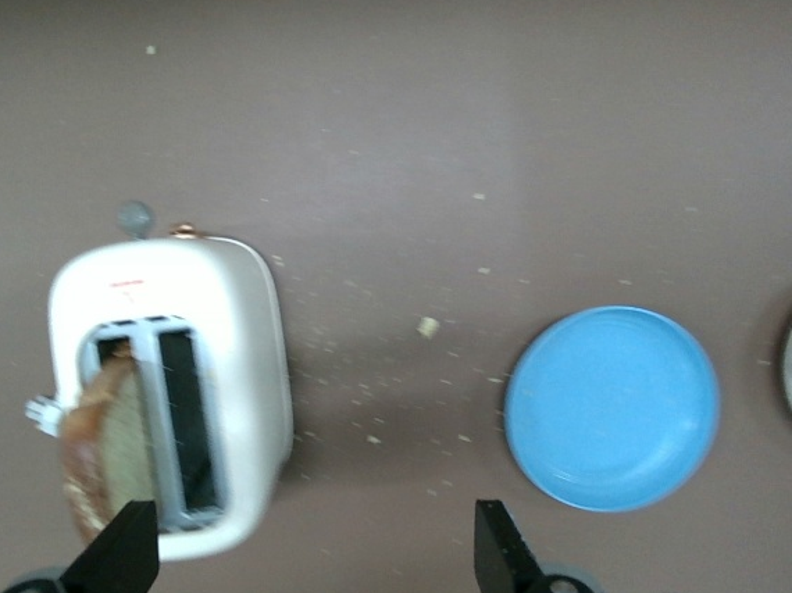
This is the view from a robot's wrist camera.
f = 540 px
the bread slice along-axis offset from the gripper tips = 134 millimeters.
fingertip-to-blue plate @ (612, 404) lateral offset = 265 millimeters to the right.
the blue plate depth along approach from the gripper tips = 357 millimeters.
the bread slice side relative to gripper (left/right) = Left.
